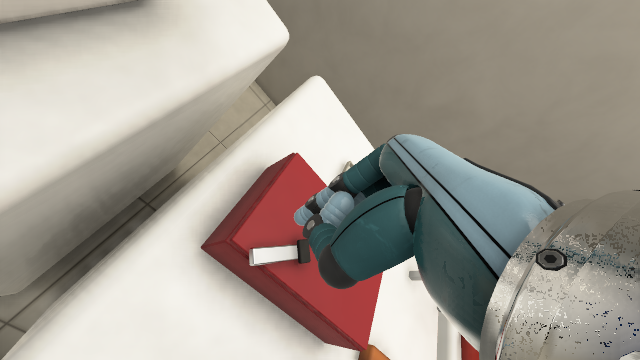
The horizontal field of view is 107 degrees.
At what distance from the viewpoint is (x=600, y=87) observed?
95.2cm

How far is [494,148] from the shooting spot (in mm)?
1260

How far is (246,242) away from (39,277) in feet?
3.082

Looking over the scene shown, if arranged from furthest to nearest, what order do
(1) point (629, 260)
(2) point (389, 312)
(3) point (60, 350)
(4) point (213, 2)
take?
(2) point (389, 312) → (4) point (213, 2) → (3) point (60, 350) → (1) point (629, 260)

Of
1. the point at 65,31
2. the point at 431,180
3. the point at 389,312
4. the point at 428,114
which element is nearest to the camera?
the point at 431,180

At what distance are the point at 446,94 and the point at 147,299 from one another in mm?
1346

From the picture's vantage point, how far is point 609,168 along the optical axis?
1125 millimetres

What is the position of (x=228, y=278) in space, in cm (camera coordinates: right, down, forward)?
(-10.3, 11.1, 26.7)

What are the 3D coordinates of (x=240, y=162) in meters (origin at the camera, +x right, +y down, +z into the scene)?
(-0.107, -0.024, 0.322)

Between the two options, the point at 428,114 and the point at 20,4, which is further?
the point at 428,114

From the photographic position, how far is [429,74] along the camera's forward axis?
1146 millimetres

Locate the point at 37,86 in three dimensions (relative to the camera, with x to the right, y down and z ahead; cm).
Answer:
(-24.2, -8.0, 20.4)

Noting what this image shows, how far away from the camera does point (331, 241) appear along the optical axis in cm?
9.4

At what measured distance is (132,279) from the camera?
21.1 centimetres

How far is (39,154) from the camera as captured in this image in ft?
0.637

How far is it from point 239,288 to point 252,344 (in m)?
0.062

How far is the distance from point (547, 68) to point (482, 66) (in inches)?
9.11

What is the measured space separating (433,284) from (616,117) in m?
1.550

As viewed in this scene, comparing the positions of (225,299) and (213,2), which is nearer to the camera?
(225,299)

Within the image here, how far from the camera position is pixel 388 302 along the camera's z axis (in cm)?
45.8

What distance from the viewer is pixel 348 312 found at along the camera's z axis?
0.923 feet

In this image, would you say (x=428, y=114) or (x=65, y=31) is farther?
(x=428, y=114)

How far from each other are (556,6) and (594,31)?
0.167 meters
